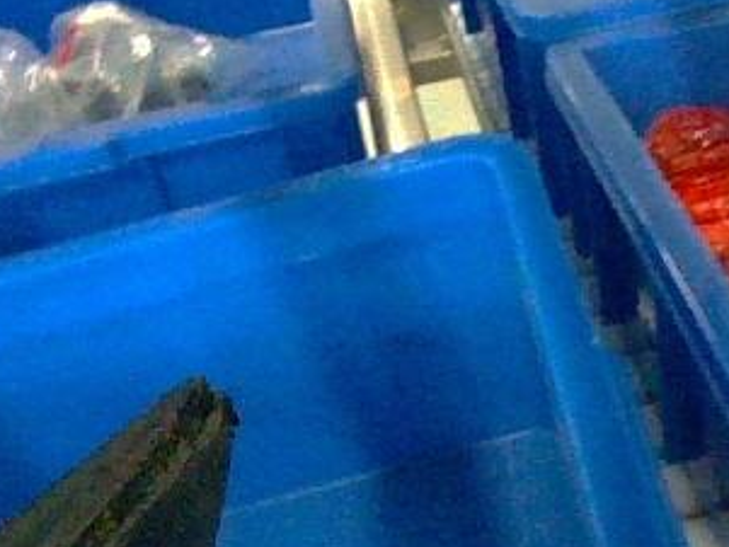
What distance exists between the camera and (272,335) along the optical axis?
41.7 centimetres

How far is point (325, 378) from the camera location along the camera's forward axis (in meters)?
0.435

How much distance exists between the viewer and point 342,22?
0.536m

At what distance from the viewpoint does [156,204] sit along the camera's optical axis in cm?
51.1

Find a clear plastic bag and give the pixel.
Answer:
(59, 52)

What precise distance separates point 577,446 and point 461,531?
0.197 metres

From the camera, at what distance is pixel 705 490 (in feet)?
1.199

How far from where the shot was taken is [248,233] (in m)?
0.386

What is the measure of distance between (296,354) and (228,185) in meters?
0.121

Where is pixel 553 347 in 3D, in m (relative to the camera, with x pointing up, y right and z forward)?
(-0.022, 0.057, 0.289)

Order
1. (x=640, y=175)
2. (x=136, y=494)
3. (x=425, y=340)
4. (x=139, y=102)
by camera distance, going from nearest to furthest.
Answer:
(x=136, y=494) < (x=640, y=175) < (x=425, y=340) < (x=139, y=102)

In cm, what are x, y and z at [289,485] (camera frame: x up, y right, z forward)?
(-9.8, -3.3, 47.5)

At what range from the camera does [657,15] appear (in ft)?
1.562

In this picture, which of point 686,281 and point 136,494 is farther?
point 686,281

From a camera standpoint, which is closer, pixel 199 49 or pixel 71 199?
pixel 71 199

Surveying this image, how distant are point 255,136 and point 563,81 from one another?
15.6 cm

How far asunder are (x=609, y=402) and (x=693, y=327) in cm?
4.4

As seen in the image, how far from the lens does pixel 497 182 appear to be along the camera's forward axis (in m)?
0.365
